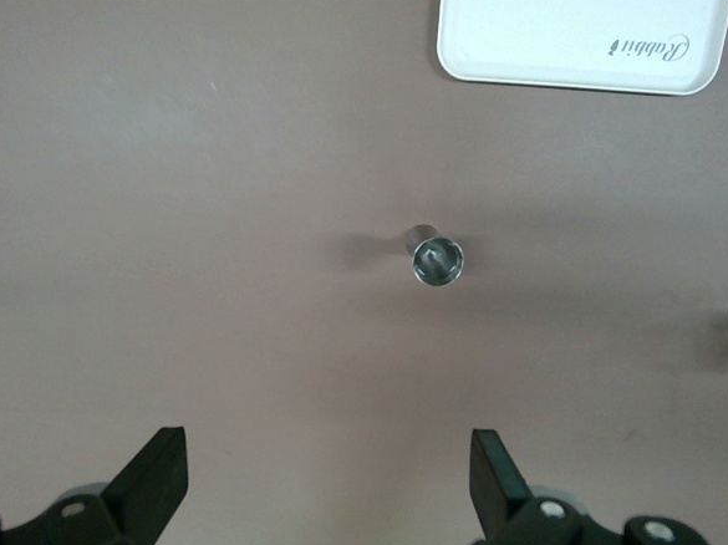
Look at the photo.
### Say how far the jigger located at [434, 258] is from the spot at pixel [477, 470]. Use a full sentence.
Measured point to point, the jigger located at [434, 258] and the spot at pixel [477, 470] are 32.1 cm apart.

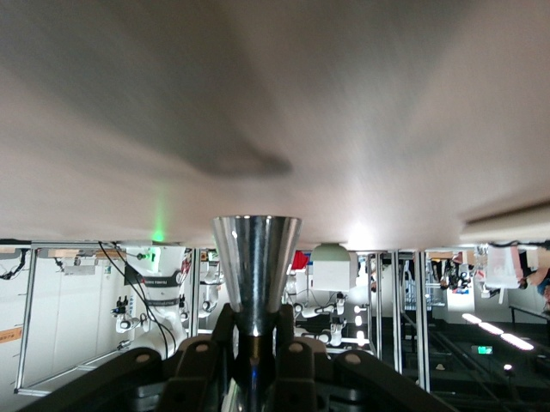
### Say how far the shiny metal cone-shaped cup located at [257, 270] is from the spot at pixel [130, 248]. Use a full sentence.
Measured point to point, the shiny metal cone-shaped cup located at [257, 270] and the spot at pixel [130, 248] are 112.3 cm apart.

